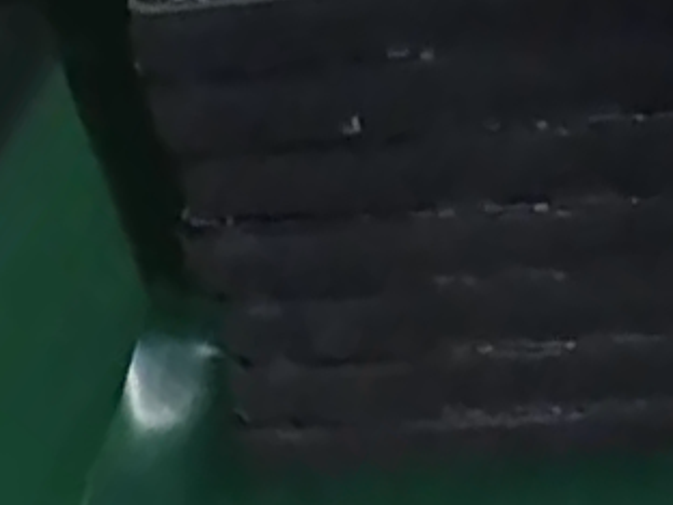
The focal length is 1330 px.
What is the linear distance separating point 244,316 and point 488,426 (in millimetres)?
92

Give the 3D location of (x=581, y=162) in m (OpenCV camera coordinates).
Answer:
(0.074, -0.027, 0.399)

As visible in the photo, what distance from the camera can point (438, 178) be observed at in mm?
411

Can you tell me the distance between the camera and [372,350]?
45.0 centimetres

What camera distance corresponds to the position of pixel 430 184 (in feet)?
1.35

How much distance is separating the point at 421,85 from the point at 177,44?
7.2 centimetres

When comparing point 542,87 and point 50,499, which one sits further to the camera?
point 50,499

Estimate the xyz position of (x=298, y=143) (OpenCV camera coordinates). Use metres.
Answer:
(-0.011, -0.033, 0.405)

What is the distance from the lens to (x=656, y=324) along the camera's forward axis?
0.43m

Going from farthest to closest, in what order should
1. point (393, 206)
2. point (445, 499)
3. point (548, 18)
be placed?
1. point (445, 499)
2. point (393, 206)
3. point (548, 18)

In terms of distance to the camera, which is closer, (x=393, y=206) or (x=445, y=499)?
(x=393, y=206)

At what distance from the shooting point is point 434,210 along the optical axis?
418 mm

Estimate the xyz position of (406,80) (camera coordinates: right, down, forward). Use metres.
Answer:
(0.021, -0.051, 0.391)

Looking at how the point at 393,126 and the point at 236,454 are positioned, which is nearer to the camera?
the point at 393,126

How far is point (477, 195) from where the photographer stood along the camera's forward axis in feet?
1.35

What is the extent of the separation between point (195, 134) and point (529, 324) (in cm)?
12.7

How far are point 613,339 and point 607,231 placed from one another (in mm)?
45

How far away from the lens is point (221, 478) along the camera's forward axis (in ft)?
1.58

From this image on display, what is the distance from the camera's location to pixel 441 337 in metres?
0.45

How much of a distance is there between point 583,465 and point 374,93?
0.15m

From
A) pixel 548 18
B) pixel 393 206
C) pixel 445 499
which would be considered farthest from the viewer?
pixel 445 499

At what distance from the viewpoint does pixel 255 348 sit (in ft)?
1.50

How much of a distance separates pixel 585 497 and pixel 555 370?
4.4 centimetres
